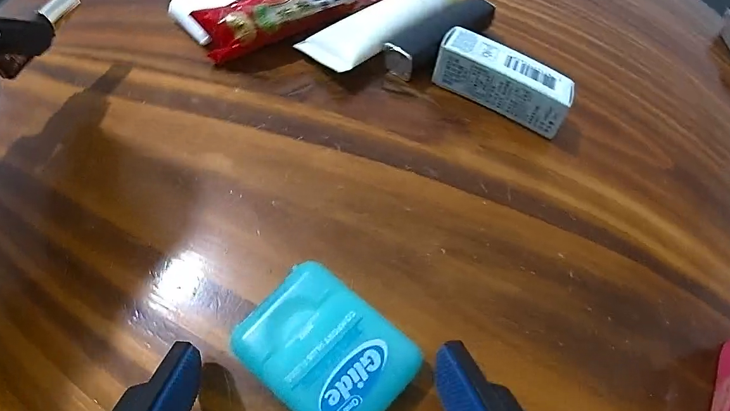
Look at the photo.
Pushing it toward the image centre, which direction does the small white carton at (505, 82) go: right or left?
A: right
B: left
B
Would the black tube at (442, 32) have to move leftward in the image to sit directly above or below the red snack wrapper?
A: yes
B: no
A
